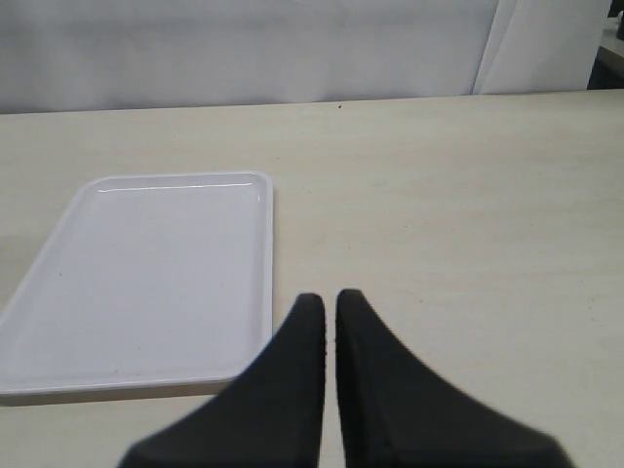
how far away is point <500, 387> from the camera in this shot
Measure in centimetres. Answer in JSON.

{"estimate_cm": 29.2}

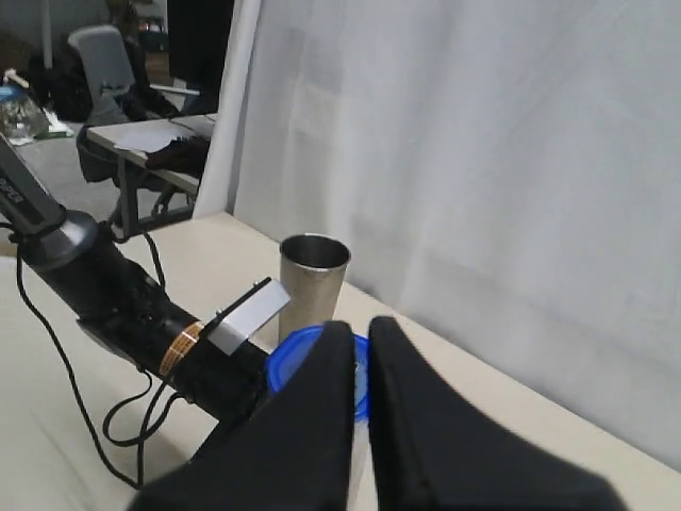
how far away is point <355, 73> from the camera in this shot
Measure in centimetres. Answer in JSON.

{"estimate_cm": 77.7}

